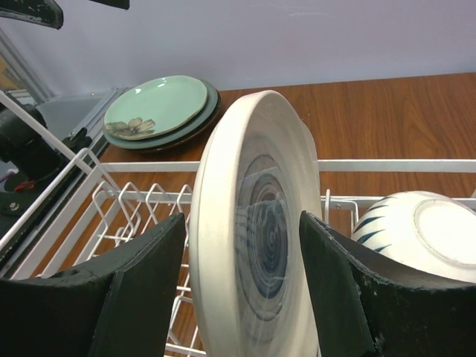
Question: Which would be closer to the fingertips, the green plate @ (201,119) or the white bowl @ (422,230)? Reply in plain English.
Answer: The answer is the white bowl.

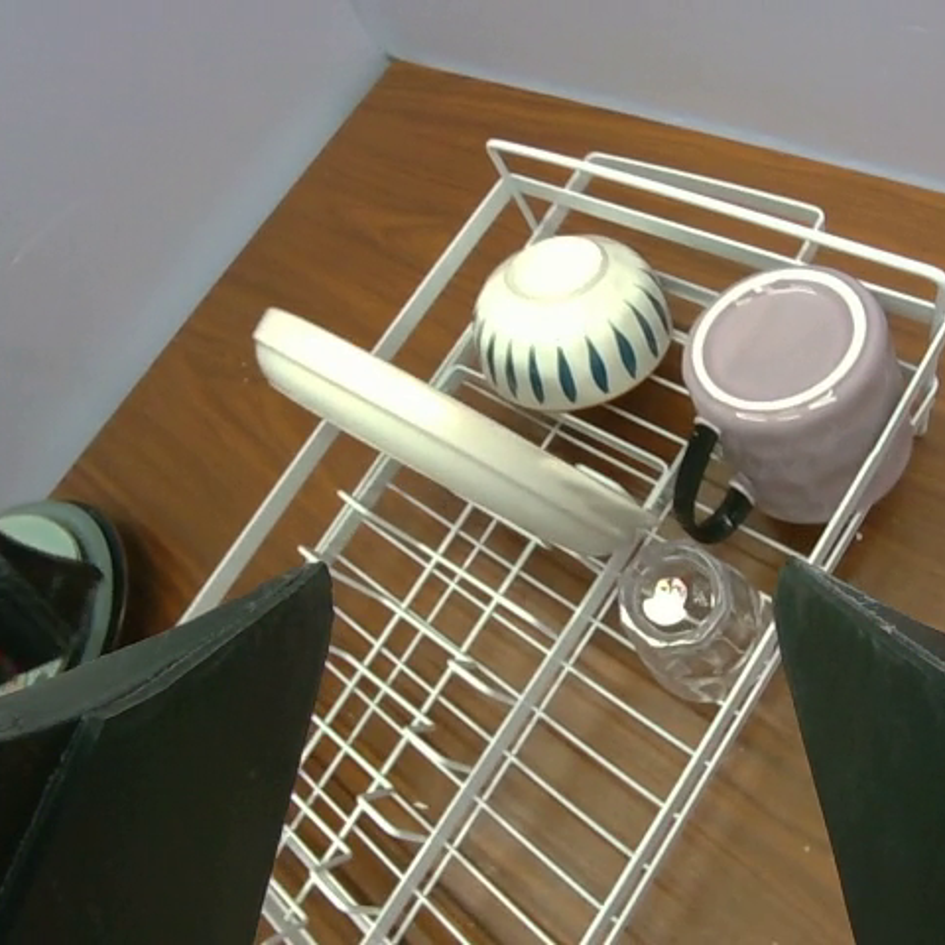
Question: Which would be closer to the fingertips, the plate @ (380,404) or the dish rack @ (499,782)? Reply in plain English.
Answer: The answer is the plate.

